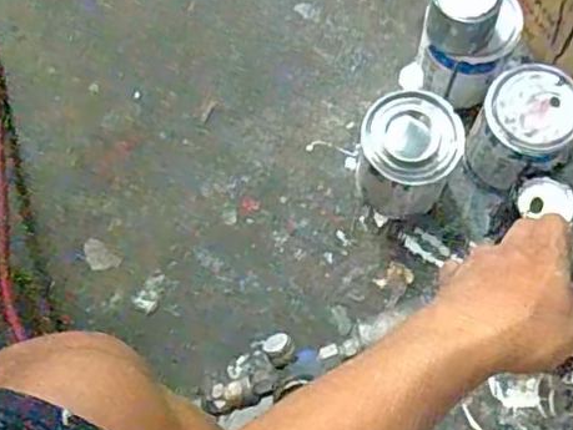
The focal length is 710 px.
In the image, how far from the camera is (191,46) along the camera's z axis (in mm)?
919

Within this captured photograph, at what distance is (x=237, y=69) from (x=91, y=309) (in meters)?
0.346

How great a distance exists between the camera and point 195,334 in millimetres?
808

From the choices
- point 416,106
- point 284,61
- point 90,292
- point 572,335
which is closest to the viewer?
point 572,335

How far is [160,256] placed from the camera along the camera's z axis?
84.3 cm

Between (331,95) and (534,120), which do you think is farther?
(331,95)

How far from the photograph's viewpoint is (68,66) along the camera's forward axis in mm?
898

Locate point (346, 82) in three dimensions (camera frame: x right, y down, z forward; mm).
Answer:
(76, -168, 893)

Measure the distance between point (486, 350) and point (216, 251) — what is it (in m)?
0.518

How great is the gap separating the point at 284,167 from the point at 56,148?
27.6 cm

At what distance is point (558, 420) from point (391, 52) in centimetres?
48.9

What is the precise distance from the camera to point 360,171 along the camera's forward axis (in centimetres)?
85.1

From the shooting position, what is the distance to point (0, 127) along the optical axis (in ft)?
2.755

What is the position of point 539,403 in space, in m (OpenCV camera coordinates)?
(0.284, 0.211, 0.775)

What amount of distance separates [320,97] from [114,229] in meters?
0.300

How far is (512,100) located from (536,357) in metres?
0.419

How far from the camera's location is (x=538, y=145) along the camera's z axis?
0.719 m

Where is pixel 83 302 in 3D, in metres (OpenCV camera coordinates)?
(-0.232, 0.100, 0.820)

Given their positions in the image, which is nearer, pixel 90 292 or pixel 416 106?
pixel 416 106

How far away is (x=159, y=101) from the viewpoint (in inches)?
35.34

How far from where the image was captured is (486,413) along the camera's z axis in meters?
0.773

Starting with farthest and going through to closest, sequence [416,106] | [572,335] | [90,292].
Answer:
[90,292] → [416,106] → [572,335]
